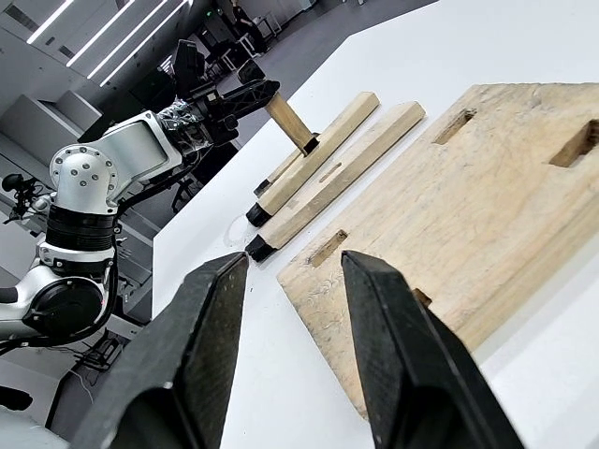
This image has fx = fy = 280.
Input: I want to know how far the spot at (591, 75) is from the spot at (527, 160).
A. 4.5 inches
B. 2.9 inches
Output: A
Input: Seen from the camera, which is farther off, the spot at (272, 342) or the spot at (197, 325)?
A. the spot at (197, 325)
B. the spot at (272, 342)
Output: B
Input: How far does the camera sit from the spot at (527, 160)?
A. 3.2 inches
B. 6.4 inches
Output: B
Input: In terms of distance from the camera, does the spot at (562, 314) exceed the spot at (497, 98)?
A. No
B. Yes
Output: A
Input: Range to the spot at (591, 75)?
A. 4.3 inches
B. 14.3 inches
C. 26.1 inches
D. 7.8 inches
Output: D
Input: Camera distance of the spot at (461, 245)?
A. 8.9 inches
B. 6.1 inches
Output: B
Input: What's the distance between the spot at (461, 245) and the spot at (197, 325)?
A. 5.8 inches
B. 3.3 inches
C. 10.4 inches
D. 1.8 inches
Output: A
